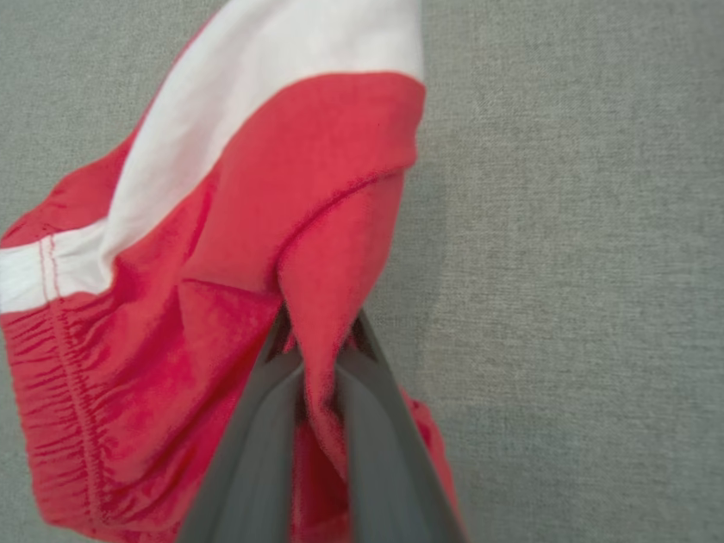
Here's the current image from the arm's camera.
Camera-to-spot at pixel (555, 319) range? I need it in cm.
16.0
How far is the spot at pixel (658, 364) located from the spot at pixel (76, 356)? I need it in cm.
18.2
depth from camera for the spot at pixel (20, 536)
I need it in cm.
18.5
